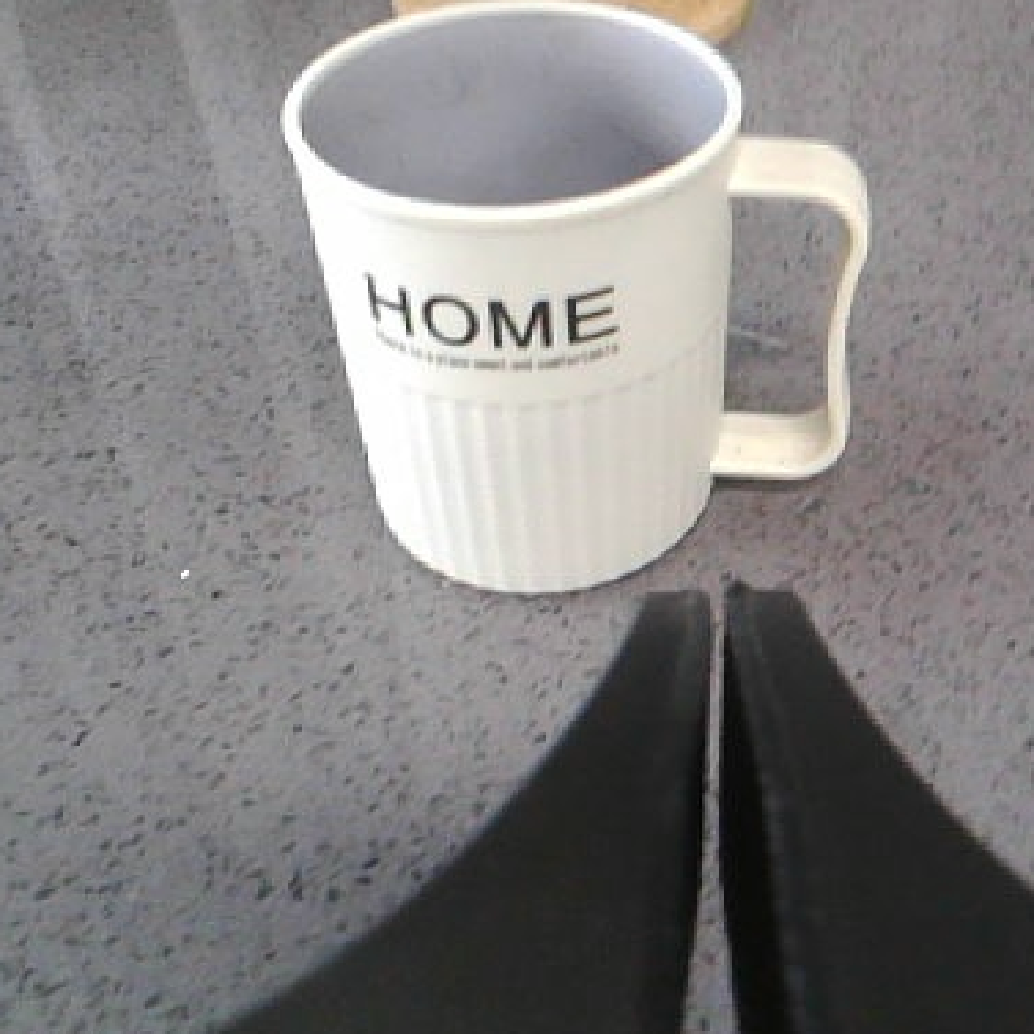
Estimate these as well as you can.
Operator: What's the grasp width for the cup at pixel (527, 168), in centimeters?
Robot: 10.3
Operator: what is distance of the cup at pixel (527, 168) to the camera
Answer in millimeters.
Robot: 303
